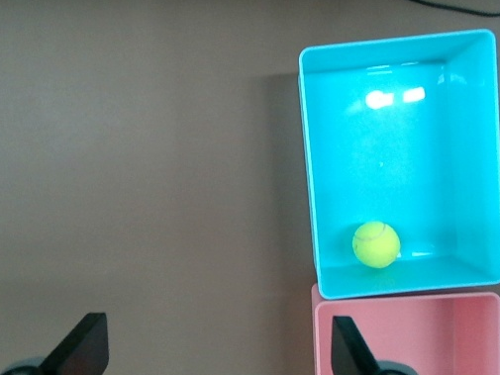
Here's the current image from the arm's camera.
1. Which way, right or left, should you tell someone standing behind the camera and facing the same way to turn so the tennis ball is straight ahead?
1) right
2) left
1
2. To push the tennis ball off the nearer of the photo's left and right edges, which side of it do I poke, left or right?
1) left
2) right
1
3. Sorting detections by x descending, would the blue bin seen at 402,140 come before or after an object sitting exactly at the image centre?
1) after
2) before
2
